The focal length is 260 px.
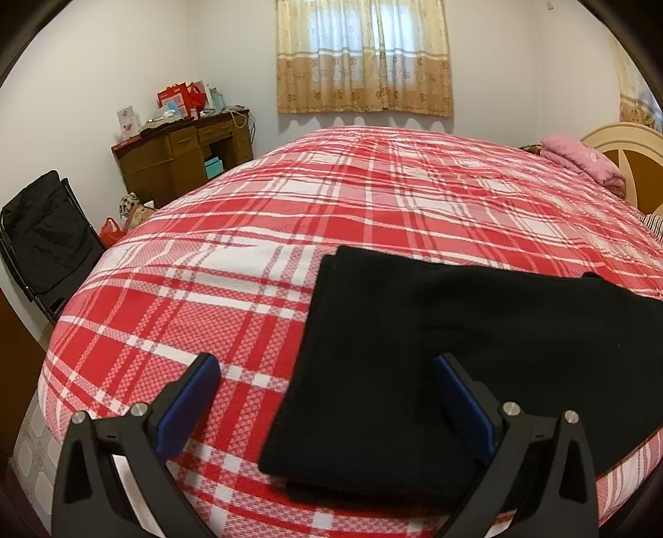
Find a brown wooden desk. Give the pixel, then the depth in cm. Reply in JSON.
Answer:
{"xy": [182, 157], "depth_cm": 127.8}

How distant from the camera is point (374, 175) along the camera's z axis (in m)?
0.355

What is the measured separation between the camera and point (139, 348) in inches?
4.41

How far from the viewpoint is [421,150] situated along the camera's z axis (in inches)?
22.56

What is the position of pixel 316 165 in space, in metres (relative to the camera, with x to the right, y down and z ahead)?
(-0.012, -0.188, 0.376)

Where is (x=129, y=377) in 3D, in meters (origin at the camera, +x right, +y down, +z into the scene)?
(-0.102, 0.050, 0.098)

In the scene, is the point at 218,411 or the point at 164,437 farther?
the point at 218,411

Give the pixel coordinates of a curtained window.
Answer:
[365, 58]

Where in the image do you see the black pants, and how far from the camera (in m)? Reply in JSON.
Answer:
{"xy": [373, 366], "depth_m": 0.096}

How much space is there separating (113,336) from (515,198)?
518mm

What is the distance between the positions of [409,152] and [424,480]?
638 millimetres

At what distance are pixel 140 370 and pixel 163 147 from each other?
1.607 meters

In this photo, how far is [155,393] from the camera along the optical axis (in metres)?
0.094

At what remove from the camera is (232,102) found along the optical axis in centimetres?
188.1

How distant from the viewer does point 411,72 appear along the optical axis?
4.753ft

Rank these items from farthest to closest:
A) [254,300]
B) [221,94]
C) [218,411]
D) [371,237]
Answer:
[221,94] > [371,237] > [254,300] > [218,411]

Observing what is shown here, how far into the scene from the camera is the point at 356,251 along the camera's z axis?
14.0cm

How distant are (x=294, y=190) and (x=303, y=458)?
0.894 ft

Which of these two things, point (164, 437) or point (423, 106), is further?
point (423, 106)

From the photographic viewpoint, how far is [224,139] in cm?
179.0

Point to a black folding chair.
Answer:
[46,240]
